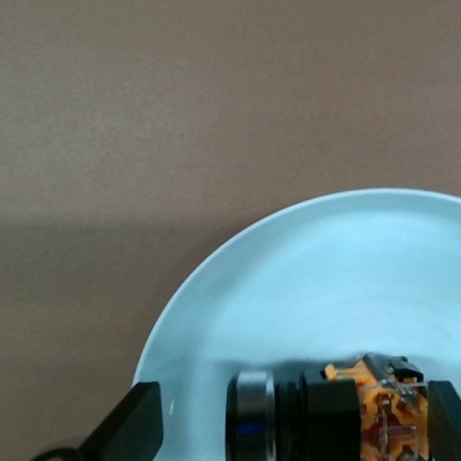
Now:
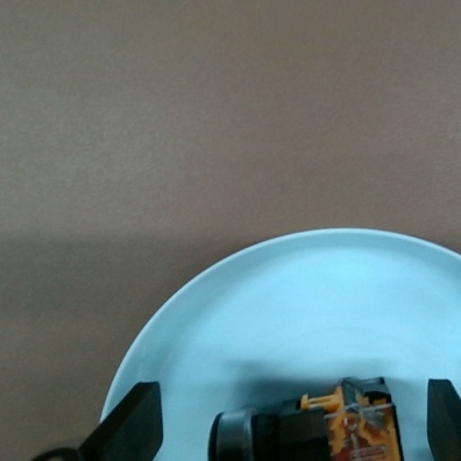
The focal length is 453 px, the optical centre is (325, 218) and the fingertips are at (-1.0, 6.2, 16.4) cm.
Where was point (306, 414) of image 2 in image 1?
[334, 385]
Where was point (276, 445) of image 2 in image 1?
[302, 413]
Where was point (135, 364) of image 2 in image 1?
[159, 344]
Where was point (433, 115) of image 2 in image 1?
out of view
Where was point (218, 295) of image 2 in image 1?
[248, 263]
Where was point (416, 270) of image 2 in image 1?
out of view
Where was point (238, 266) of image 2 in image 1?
[271, 230]
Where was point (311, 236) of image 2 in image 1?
[350, 198]
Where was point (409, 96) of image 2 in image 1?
[457, 51]
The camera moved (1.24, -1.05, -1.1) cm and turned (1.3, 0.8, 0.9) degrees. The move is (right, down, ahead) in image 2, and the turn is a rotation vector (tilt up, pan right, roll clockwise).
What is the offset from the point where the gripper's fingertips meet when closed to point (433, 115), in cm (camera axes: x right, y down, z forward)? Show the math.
Match in image 1: out of view, so can't triangulate
Depth by eye ~ 18.3 cm
Right of the camera = (x - centre x) * depth / focal length = (433 - 325) * 18.3 / 453 = 4.4 cm
Down from the camera = (y - centre y) * depth / focal length = (115 - 218) * 18.3 / 453 = -4.2 cm
Offset = (right, down, depth) - fingertips = (4.4, -4.2, 18.3) - (-1.0, 6.2, 16.4) = (5.4, -10.4, 1.9) cm
If I closed now, would that point be between the fingertips? no
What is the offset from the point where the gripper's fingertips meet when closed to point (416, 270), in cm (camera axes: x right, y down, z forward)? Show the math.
Match in image 1: out of view, so can't triangulate
Depth by eye ~ 17.8 cm
Right of the camera = (x - centre x) * depth / focal length = (416 - 325) * 17.8 / 453 = 3.6 cm
Down from the camera = (y - centre y) * depth / focal length = (270 - 218) * 17.8 / 453 = 2.0 cm
Offset = (right, down, depth) - fingertips = (3.6, 2.0, 17.8) - (-1.0, 6.2, 16.4) = (4.6, -4.2, 1.4) cm
If I closed now, would that point be between the fingertips? no
